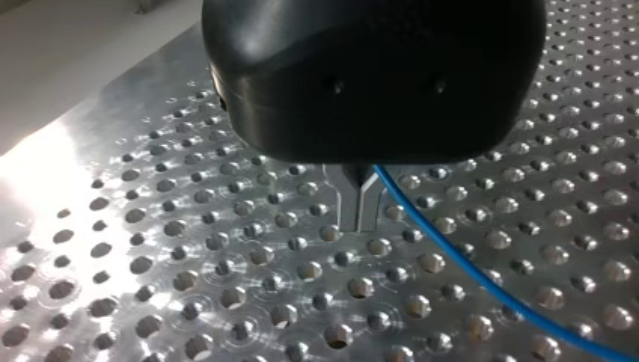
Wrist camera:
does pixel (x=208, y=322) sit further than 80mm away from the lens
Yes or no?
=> yes
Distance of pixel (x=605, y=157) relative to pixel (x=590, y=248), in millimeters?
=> They're about 58mm apart.
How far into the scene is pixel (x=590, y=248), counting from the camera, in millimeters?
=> Pixel (x=590, y=248) sits about 170mm away.
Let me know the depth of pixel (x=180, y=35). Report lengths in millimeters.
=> It's 321mm away.
